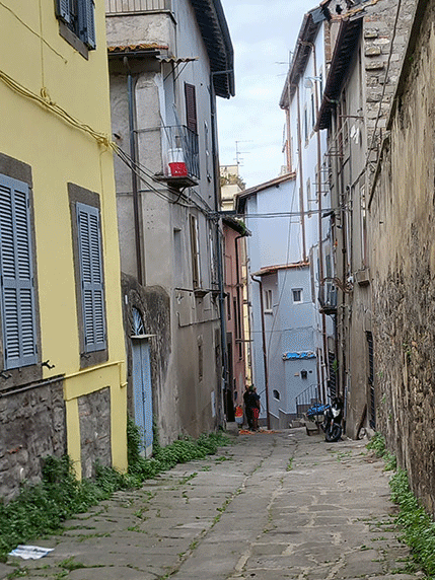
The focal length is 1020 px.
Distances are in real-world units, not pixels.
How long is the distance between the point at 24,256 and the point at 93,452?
2637 millimetres

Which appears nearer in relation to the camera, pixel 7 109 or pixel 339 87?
pixel 7 109

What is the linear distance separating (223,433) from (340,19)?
8.78m

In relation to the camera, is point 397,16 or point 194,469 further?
point 194,469

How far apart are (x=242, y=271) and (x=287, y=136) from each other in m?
6.15

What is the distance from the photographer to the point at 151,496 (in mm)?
10111

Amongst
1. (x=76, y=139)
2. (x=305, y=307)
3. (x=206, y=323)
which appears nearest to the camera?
(x=76, y=139)

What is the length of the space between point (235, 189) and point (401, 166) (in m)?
44.5

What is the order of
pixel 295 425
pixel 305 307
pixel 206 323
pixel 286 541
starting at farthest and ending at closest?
pixel 305 307 → pixel 295 425 → pixel 206 323 → pixel 286 541

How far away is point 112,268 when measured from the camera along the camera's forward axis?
38.0 feet

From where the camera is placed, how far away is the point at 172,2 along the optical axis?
732 inches

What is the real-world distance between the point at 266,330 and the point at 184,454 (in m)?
23.2

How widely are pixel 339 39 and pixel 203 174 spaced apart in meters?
4.78

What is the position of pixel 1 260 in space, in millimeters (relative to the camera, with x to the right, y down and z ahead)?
(-1649, -225, 7844)

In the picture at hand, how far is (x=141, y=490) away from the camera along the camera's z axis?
34.8 ft

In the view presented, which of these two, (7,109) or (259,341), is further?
(259,341)

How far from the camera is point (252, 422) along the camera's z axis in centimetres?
2781

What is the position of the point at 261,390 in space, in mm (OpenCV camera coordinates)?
(1676, 3872, 38828)

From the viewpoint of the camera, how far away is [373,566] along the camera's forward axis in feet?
20.1

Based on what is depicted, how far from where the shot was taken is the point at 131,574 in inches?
249

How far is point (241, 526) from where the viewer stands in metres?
8.11

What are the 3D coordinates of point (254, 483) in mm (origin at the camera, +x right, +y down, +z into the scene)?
(416, 2194, 11460)

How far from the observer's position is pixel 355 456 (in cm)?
1446
